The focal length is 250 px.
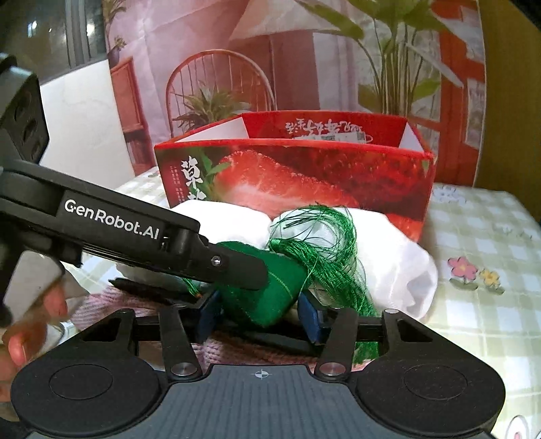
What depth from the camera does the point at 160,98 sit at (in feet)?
2.454

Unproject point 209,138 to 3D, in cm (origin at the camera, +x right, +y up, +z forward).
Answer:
(-7.6, 15.7, 37.9)

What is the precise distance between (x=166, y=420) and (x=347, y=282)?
0.136 metres

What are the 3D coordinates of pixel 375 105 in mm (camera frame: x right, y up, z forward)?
(260, 288, 460)

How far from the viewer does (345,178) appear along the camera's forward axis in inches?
8.00

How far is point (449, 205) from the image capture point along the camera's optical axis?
33.4 cm

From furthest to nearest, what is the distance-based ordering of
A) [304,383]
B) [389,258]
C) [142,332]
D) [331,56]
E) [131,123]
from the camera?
[131,123] > [331,56] > [389,258] > [142,332] > [304,383]

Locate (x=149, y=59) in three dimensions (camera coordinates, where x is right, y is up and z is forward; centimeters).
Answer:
(-37.6, 61.9, 66.8)

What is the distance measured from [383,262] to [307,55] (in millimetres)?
535

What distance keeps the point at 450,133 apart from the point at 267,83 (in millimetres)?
455

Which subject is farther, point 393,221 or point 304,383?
point 393,221

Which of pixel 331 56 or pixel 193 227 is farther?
pixel 331 56

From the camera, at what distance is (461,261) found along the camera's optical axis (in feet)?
0.755

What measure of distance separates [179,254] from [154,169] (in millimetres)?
678

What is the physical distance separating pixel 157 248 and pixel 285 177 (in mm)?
166

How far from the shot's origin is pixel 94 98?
34.96 inches

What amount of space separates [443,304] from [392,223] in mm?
99

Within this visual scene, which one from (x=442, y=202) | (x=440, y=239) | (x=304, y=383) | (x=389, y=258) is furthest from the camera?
(x=442, y=202)

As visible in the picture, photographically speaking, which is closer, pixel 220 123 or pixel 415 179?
pixel 415 179

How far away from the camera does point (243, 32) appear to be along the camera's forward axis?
0.493m

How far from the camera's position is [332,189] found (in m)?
0.215

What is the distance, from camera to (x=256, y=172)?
0.794 feet

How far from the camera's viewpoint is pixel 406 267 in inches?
6.26
